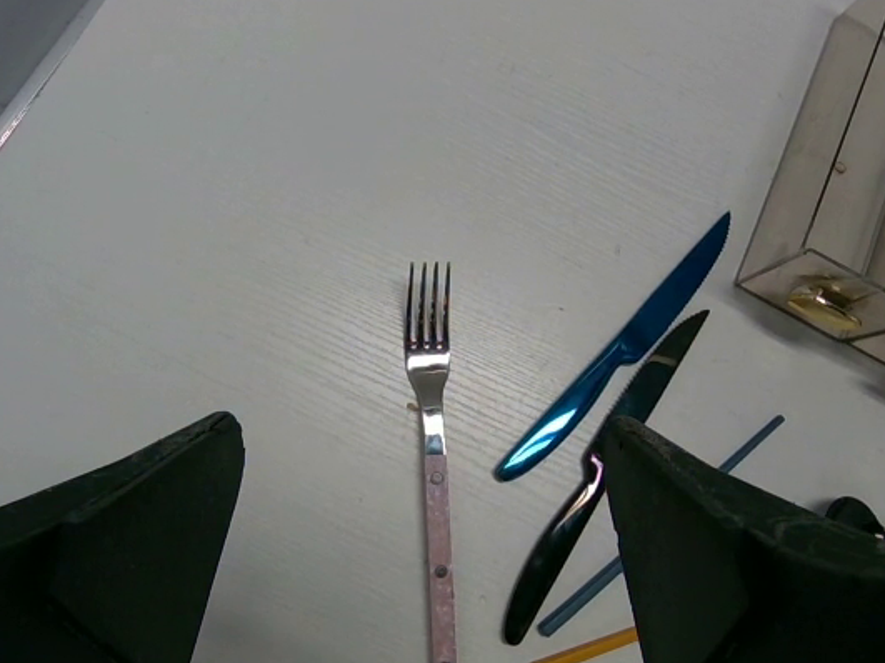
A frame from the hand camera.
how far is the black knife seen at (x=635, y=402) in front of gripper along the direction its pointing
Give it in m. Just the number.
0.131

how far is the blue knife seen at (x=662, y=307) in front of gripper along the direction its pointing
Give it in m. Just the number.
0.182

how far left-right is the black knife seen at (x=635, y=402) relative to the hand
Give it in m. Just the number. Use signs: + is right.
0.112

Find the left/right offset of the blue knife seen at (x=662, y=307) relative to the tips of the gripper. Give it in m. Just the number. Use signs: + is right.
0.131

